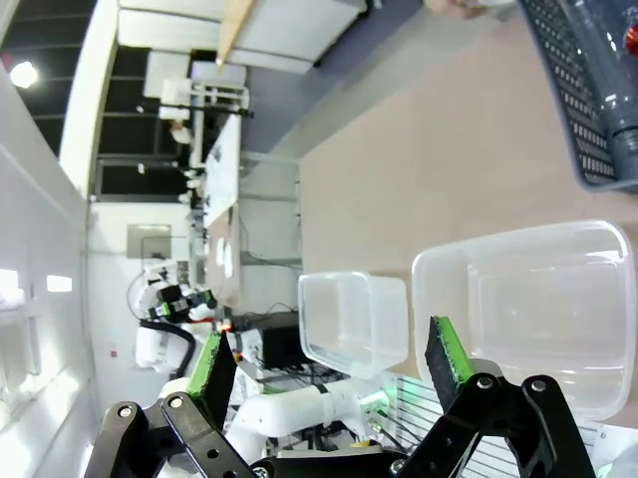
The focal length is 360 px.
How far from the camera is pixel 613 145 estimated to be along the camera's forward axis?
32.1 centimetres

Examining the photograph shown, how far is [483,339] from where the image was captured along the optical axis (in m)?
0.518

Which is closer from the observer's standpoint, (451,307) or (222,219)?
(451,307)

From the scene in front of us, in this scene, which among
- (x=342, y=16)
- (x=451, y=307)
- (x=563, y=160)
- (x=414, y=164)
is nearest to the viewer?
(x=563, y=160)

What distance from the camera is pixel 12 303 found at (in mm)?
2586

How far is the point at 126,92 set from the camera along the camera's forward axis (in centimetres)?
456.4

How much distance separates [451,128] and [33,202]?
4137mm

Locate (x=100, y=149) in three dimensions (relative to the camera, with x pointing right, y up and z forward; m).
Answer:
(-3.201, 1.404, 4.476)

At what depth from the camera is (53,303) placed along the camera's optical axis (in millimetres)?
3489

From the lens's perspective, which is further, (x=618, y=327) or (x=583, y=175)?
(x=618, y=327)

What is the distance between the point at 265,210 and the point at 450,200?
2722mm

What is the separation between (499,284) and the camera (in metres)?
0.495

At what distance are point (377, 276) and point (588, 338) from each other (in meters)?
0.480

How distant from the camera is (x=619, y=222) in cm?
32.5

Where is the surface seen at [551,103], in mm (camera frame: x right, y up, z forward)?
(321, 198, 399)

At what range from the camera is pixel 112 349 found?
4582 mm

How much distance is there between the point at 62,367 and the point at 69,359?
10.12 inches
